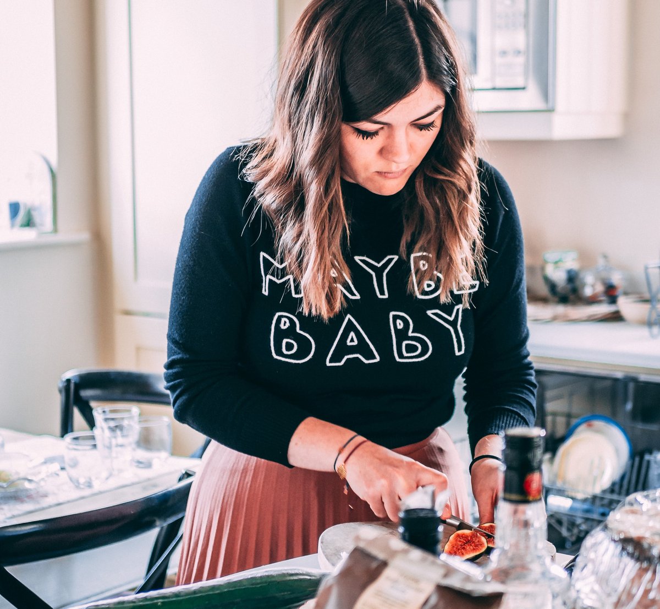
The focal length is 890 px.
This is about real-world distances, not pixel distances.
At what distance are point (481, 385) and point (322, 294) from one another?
1.08ft

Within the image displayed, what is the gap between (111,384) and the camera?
2.29m

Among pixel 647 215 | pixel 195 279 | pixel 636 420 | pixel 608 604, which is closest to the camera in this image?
pixel 608 604

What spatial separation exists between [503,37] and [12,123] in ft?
5.26

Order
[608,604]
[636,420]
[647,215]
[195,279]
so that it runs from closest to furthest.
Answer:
[608,604], [195,279], [636,420], [647,215]

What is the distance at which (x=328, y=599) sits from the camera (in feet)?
1.93

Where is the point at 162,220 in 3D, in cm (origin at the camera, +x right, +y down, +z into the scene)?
(-54, -27, 290)

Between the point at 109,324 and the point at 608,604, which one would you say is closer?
the point at 608,604

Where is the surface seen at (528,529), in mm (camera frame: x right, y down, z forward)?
(141, 160, 637)

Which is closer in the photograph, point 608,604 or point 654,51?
point 608,604

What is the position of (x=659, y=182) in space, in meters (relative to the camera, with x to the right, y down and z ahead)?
(0.99, -0.36, 2.68)

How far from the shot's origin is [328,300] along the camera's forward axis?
126 cm

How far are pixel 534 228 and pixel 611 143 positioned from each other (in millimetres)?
355

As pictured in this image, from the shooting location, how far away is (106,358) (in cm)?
311

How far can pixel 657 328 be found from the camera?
2.40 m

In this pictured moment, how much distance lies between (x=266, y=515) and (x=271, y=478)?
52 millimetres

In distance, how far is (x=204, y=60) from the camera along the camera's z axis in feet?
9.00

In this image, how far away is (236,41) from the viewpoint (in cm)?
266

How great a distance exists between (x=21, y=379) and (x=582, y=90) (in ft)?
6.13

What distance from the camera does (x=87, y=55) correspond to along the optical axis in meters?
2.94

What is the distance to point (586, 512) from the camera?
2221 millimetres

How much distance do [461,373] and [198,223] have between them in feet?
1.60

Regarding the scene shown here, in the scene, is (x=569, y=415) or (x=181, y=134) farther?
(x=181, y=134)
